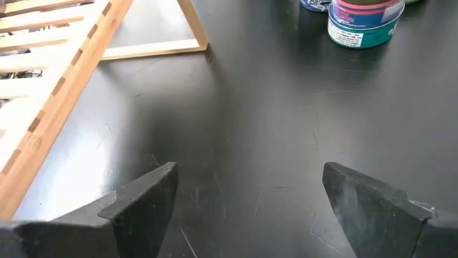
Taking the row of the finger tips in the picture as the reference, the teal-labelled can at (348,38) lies above it.
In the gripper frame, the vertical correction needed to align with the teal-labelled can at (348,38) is 6.6 cm up.
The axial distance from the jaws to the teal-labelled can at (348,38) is 22.0 cm.
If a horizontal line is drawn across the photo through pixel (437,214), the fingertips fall above it.
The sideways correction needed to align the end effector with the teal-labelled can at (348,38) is 13.9 cm to the right.
